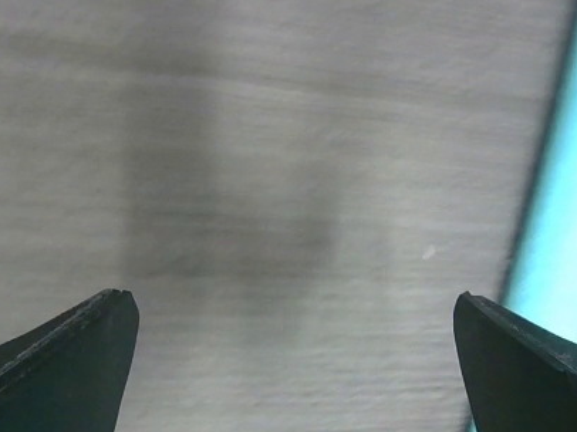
What distance separates pixel (125, 209) from pixel (522, 326)?
A) 21.4 centimeters B) 12.3 centimeters C) 37.4 centimeters D) 7.0 centimeters

B)

Roughly how far is pixel (397, 105) from pixel (36, 333) in the actual scene?
A) 29.1 centimeters B) 13.5 centimeters C) 134.4 centimeters D) 62.5 centimeters

B)

What's the depth of pixel (125, 209) in this frame?
A) 4.3 centimeters B) 2.1 centimeters C) 17.9 centimeters D) 8.8 centimeters

C)

distance from camera to pixel (533, 132)?
A) 20.6 centimeters B) 10.1 centimeters

A)

Pixel (77, 368) and pixel (566, 370): which of them is farther from the lens?
A) pixel (566, 370) B) pixel (77, 368)

B)

Of pixel (397, 105) and pixel (36, 333), which lies nearer to the camera?
A) pixel (36, 333) B) pixel (397, 105)

A)

How far from the camera would you say pixel (522, 326) is?
A) 11.2 centimeters B) 22.3 centimeters

A)

